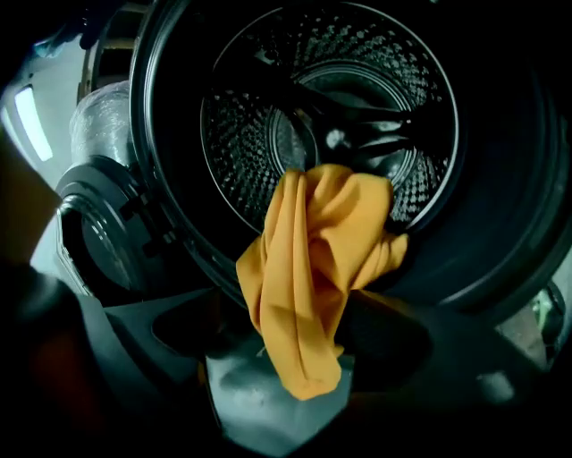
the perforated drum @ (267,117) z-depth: 411 mm
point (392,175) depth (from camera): 355 mm
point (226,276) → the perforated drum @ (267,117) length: 527 mm
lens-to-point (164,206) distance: 189 mm
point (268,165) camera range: 492 mm
